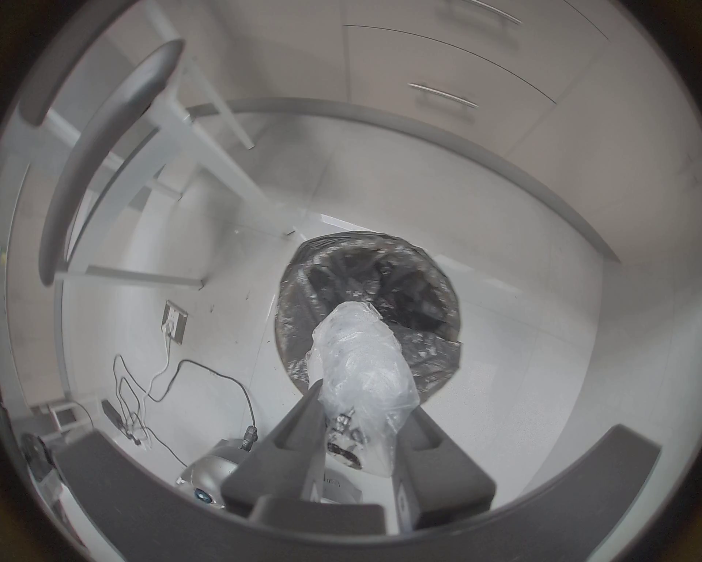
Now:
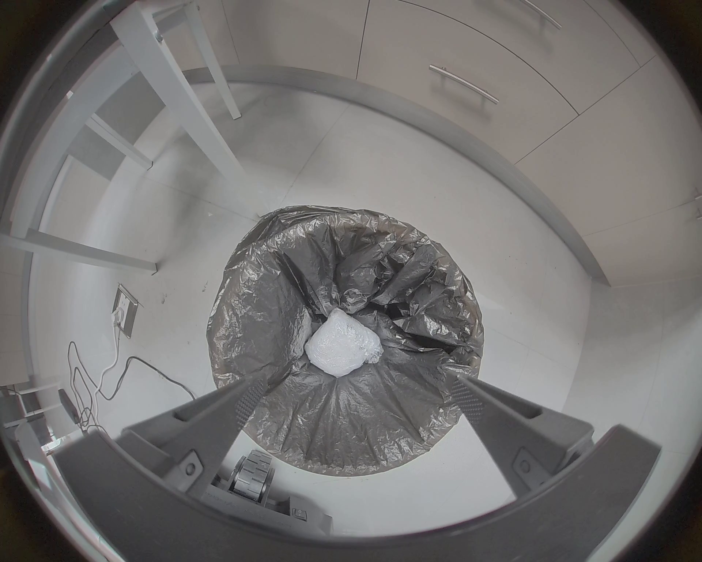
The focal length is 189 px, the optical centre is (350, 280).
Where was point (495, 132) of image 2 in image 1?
[482, 131]
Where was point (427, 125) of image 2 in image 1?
[421, 131]
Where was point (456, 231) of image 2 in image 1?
[457, 227]
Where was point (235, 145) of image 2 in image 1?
[255, 172]
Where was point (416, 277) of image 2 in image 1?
[405, 276]
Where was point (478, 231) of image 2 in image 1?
[478, 223]
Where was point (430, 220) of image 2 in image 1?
[432, 220]
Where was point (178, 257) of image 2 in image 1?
[222, 273]
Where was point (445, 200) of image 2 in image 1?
[444, 199]
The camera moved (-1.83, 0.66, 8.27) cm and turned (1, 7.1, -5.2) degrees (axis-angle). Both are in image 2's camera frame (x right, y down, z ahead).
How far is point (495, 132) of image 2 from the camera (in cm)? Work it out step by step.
Match in image 1: (482, 131)
Lens distortion: too large to triangulate
Estimated depth ~ 30.6 cm
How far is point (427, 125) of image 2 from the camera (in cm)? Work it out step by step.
Match in image 1: (421, 131)
Lens distortion: too large to triangulate
Estimated depth ~ 43.2 cm
